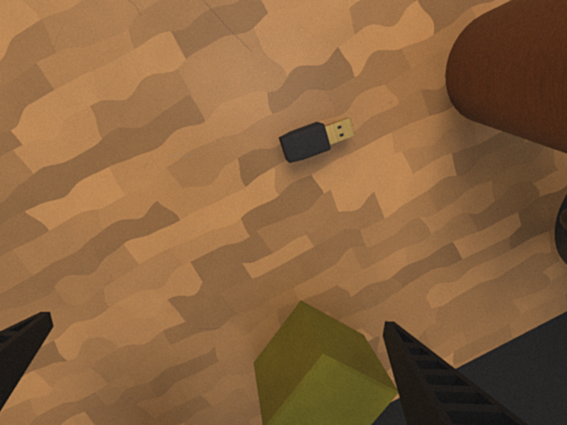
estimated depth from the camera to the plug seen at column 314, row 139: 15.9 centimeters
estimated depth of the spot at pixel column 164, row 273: 17.7 centimeters
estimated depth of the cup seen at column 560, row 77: 10.6 centimeters
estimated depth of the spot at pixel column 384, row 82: 16.8 centimeters
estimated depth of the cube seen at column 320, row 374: 15.7 centimeters
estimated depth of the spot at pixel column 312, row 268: 19.1 centimeters
